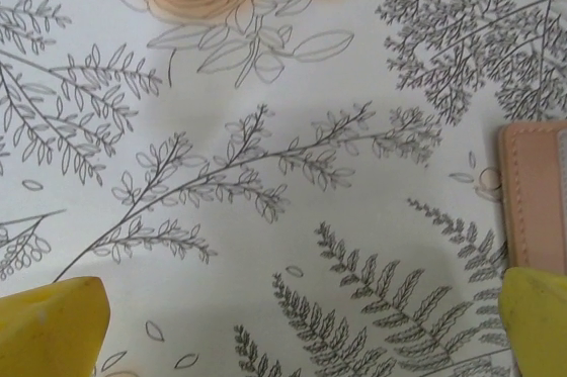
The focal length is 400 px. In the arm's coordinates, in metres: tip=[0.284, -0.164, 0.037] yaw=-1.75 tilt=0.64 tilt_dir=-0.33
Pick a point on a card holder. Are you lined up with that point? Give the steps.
Card holder: at (531, 198)
Where the gripper would land if lowered vertically: (293, 278)
Gap right in the image ≈ 0.075 m
Gap up in the image ≈ 0.023 m
Image right, in the arm's axes = (cos(yaw), sin(yaw)) = (cos(-1.75), sin(-1.75)) = (-0.178, -0.984)
Image up, in the arm's axes = (-sin(yaw), cos(yaw)) = (0.984, -0.178)
Move = gap right × image right + gap up × image up = 0.075 × (-0.178, -0.984) + 0.023 × (0.984, -0.178) = (0.009, -0.078) m
Target = tip + move = (0.284, -0.164) + (0.009, -0.078) = (0.293, -0.242) m
Distance to move = √(0.009² + (-0.078)²) = 0.079 m
Lined up (within 0.02 m)? 0.079 ≥ 0.02, so no
